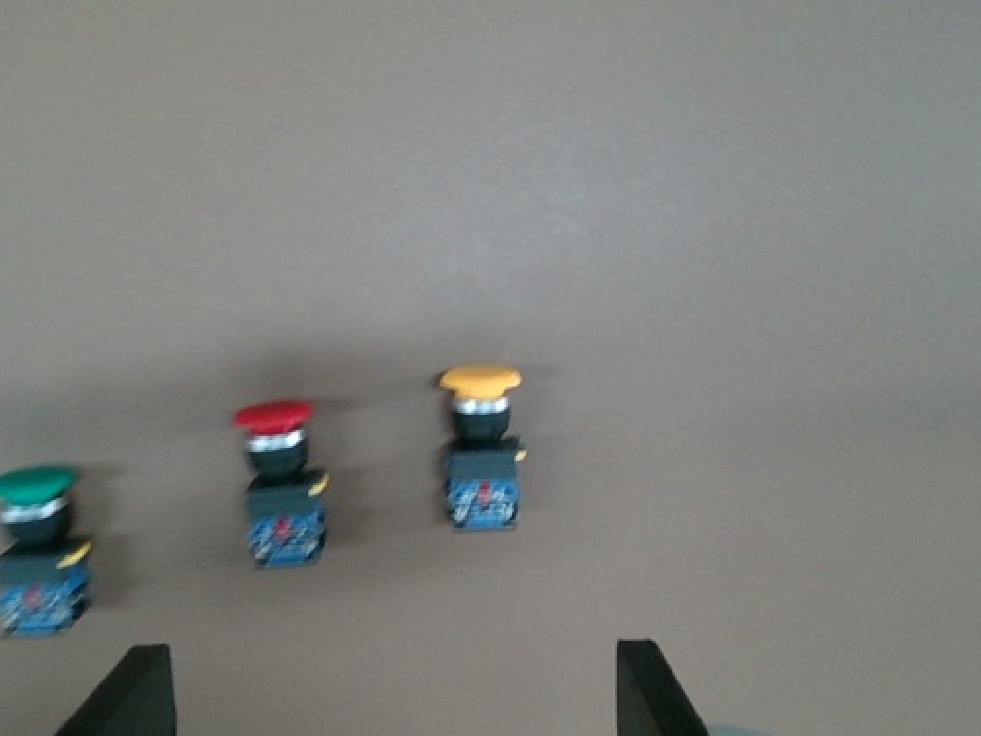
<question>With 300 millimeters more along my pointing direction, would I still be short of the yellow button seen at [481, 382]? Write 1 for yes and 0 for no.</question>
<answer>0</answer>
